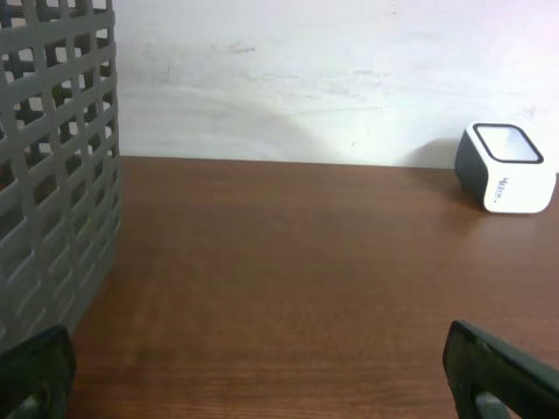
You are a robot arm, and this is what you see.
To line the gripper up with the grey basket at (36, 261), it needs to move 5.0 in left.
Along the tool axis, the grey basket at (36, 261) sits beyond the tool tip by 4.2 in.
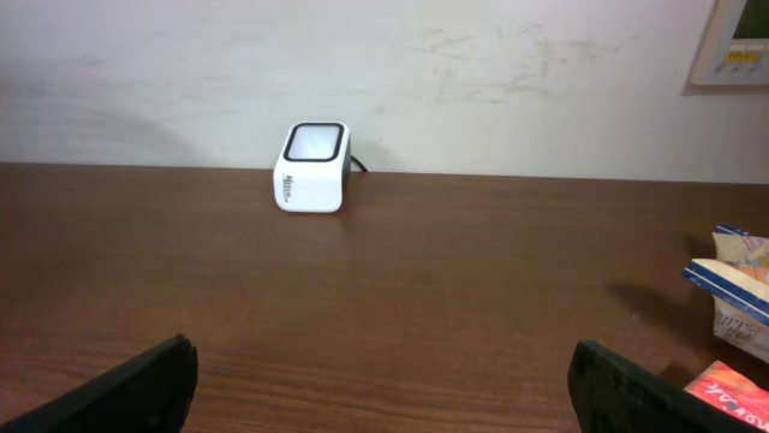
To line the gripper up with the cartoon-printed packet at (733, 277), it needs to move 9.8 in right.
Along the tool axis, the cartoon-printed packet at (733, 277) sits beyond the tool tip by 6.3 in.
